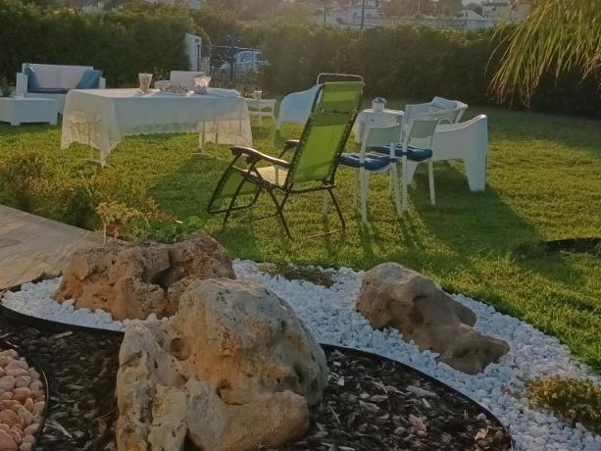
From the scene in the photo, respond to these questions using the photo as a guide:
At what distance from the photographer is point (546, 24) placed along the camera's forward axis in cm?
532

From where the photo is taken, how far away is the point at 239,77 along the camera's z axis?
1912 centimetres

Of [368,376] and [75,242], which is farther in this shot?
[75,242]

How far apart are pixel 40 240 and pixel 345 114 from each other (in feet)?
8.11

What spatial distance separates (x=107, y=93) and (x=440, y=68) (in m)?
9.65

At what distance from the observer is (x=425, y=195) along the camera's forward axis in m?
8.41

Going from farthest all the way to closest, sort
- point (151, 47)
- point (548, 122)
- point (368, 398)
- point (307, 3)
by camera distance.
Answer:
point (307, 3)
point (151, 47)
point (548, 122)
point (368, 398)

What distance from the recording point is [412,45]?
1765cm

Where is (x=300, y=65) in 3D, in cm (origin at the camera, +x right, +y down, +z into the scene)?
(0, -362, 1850)

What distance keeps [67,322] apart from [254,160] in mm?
2870

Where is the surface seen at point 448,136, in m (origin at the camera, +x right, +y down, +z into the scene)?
(1.47, -0.89, 8.37)

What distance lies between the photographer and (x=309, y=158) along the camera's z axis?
6.27 m

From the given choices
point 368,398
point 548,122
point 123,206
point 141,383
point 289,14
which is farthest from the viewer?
point 289,14

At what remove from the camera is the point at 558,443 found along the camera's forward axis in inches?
123

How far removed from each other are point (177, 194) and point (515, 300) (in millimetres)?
3691

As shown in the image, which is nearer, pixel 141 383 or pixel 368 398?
pixel 141 383

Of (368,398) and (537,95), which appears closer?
(368,398)

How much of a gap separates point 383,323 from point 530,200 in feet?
15.8

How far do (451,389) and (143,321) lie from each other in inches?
50.2

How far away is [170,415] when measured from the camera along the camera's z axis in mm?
2661

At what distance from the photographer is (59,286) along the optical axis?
4.22 m

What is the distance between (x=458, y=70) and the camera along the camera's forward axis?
1732 centimetres

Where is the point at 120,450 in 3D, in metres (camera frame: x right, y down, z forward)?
(-0.57, 0.71, 2.64)
